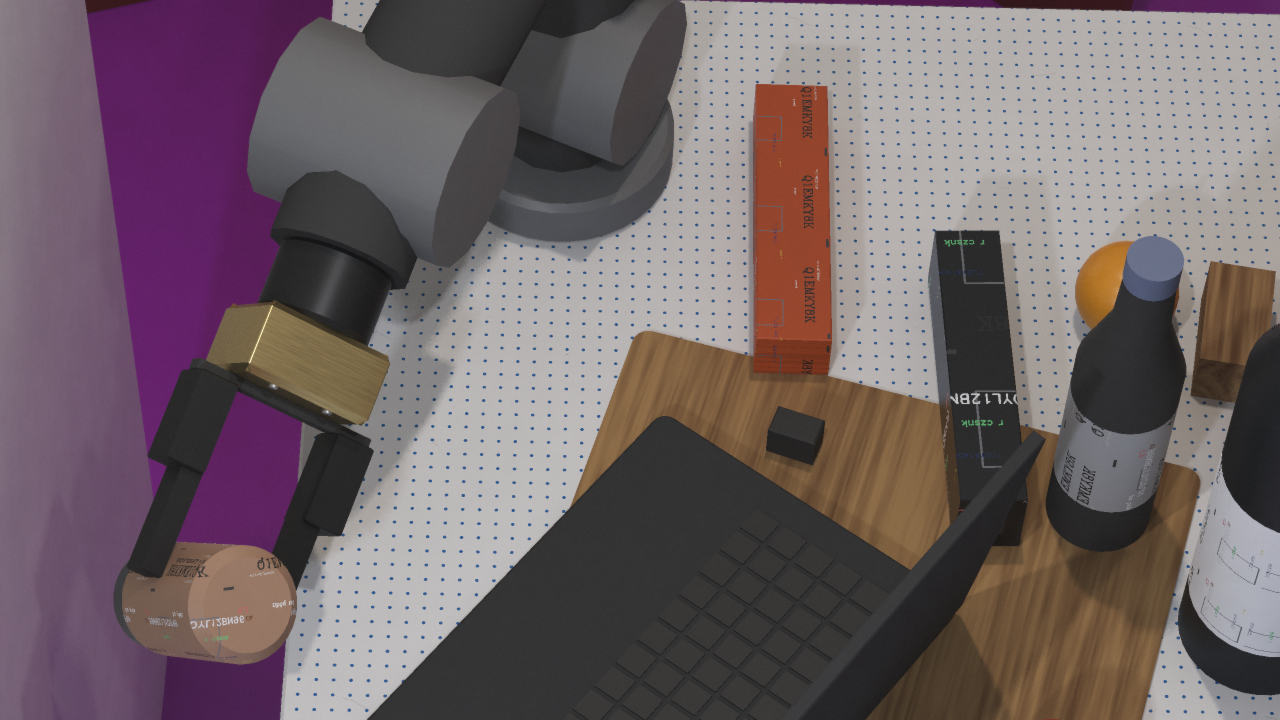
### Give the depth of the block at (795, 435) relative to the camera. Roughly is fine.
209 centimetres.

### In this image, is the box at (791, 230) narrower than 7 centimetres?
Yes.

### Compute the depth of the box at (791, 230) in camera coordinates. Roughly is fine.
216 centimetres.

